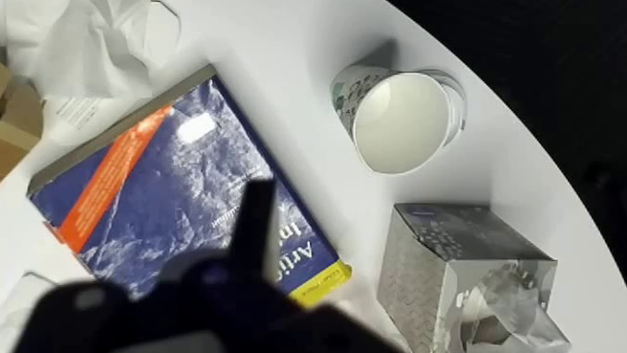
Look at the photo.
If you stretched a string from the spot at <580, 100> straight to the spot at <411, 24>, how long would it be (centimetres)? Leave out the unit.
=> 112.4
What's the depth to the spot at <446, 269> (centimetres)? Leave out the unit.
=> 59.6
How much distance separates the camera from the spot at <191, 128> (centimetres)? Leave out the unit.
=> 59.1
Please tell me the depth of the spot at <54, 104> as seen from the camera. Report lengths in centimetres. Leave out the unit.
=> 58.9
